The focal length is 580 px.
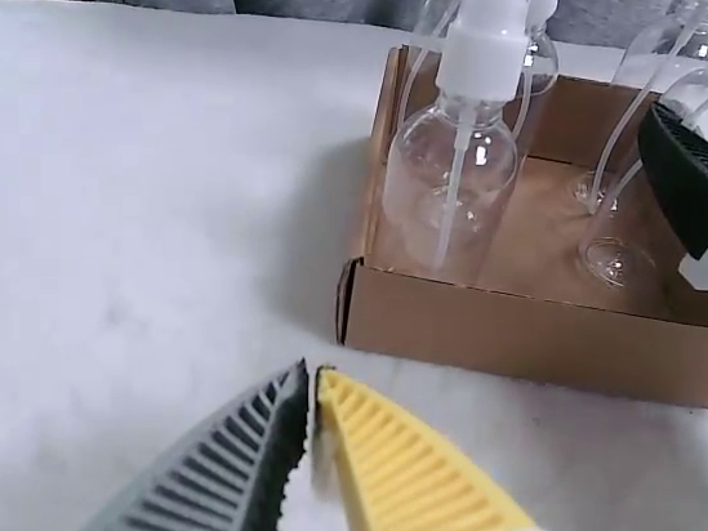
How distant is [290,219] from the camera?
0.908 ft

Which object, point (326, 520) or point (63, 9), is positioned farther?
point (63, 9)

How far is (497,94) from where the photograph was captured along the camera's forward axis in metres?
0.167

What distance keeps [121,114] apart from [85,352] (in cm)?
15.5

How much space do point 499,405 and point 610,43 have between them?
1.151ft

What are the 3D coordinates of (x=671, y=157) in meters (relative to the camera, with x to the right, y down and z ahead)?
(0.106, -0.036, 0.195)

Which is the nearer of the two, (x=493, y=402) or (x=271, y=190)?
(x=493, y=402)

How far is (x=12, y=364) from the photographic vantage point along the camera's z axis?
214mm

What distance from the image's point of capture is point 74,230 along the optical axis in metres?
0.260

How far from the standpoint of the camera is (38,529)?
178 millimetres

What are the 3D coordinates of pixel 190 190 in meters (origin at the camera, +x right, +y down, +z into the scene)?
(-0.080, -0.037, 0.284)

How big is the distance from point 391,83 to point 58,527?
0.222m

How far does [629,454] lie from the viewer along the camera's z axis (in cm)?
21.2

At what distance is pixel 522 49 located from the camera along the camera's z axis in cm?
16.1

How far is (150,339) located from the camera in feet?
0.740

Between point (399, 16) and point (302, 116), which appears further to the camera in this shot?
point (399, 16)

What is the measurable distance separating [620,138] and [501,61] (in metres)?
0.178
